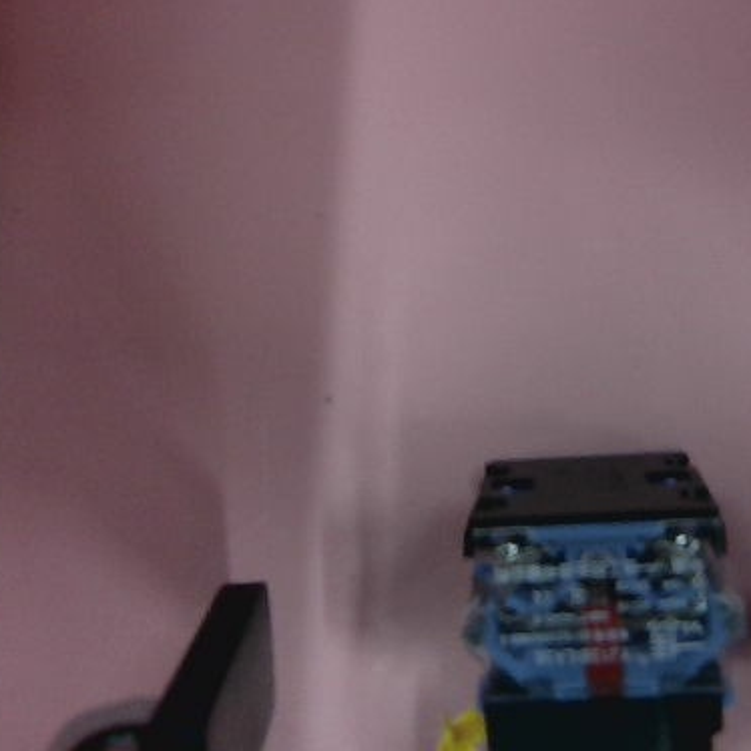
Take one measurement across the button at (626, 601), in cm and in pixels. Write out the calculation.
True size ≈ 3.5 cm
Edges: (472, 601), (739, 601)
Apparent size = 739 − 472 = 267 px
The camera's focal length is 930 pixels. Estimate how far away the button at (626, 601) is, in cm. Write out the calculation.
Depth = focal length × true size ÷ apparent size = 930 × 3.5 ÷ 267 = 12.2 cm
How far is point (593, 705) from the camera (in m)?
0.123
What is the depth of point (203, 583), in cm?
15.6
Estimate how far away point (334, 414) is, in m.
0.151
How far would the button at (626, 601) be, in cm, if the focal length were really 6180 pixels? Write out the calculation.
Depth = focal length × true size ÷ apparent size = 6180 × 3.5 ÷ 267 = 81.0 cm
